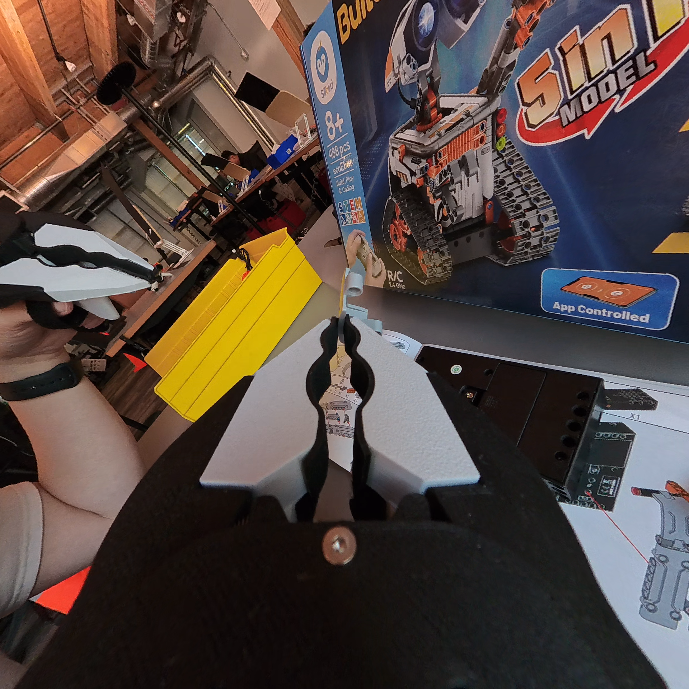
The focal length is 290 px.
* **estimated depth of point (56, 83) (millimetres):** 4533
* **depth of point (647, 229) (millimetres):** 120
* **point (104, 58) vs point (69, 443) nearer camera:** point (69, 443)
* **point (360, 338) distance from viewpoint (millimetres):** 114
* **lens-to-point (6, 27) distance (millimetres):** 2892
